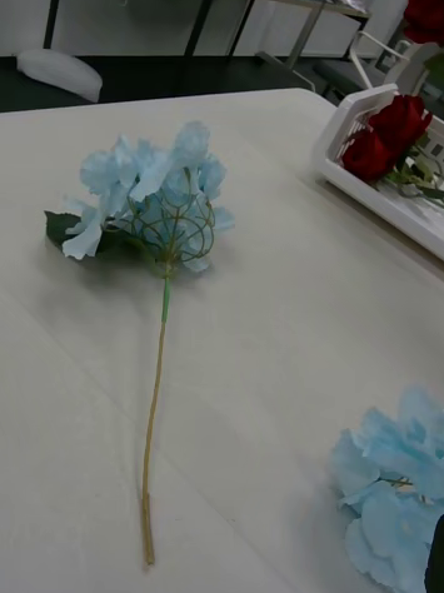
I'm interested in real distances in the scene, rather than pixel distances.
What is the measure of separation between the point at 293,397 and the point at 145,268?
0.168m

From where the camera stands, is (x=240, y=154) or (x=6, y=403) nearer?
(x=6, y=403)

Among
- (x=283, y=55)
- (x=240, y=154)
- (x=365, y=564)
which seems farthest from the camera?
(x=283, y=55)

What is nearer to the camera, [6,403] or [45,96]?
[6,403]

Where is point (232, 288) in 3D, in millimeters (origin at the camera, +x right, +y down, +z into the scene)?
(9, -8, 464)

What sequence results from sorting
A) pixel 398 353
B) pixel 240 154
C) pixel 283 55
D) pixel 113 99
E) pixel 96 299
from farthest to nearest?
pixel 283 55
pixel 113 99
pixel 240 154
pixel 398 353
pixel 96 299

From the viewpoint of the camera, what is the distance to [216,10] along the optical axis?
10.139 feet

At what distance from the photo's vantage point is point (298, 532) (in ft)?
1.028

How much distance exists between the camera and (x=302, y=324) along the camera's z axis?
1.531ft

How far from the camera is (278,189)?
25.74 inches

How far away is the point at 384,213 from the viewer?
0.671 m

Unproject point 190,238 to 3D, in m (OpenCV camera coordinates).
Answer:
(-0.026, -0.049, 0.412)

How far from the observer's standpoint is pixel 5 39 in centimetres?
207.5

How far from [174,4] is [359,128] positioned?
7.927ft

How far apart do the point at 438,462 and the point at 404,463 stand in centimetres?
1.8

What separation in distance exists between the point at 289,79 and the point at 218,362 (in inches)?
150.76

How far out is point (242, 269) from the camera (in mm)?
492

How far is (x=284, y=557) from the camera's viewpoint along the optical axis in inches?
11.75

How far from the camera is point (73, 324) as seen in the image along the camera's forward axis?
14.11 inches

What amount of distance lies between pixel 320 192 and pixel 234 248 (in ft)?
0.806

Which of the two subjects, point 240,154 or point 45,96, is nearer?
point 240,154

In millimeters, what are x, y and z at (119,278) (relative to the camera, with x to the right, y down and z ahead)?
(-86, -16, 412)

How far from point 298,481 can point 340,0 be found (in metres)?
2.979
